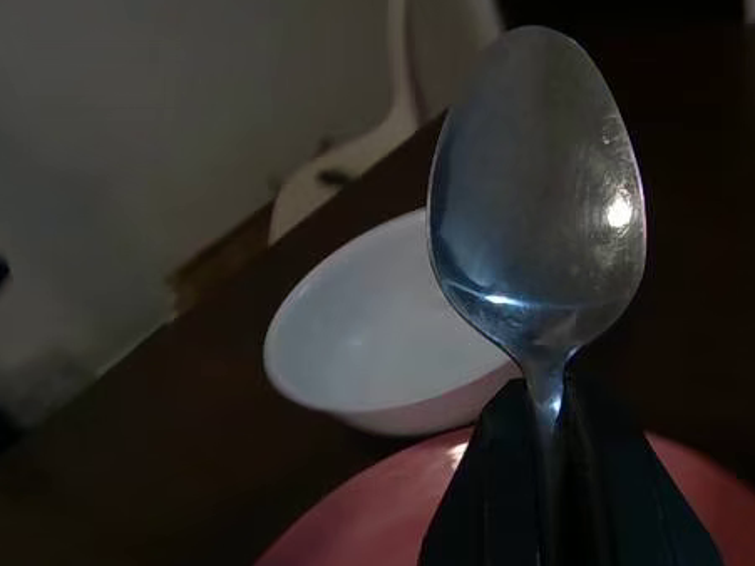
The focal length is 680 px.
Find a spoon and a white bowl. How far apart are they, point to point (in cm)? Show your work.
Spoon: at (538, 226), depth ~ 12.1 cm
White bowl: at (365, 344), depth ~ 34.3 cm
Gap across the image ~ 7.2 cm
Depth gap = 34.3 - 12.1 = 22.2 cm
Total distance = sqrt(gap across the image**2 + depth gap**2) = sqrt(7.2**2 + 22.2**2) = 23.3 cm
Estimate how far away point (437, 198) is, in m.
0.127
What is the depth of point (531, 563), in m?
0.069
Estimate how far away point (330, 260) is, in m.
0.356
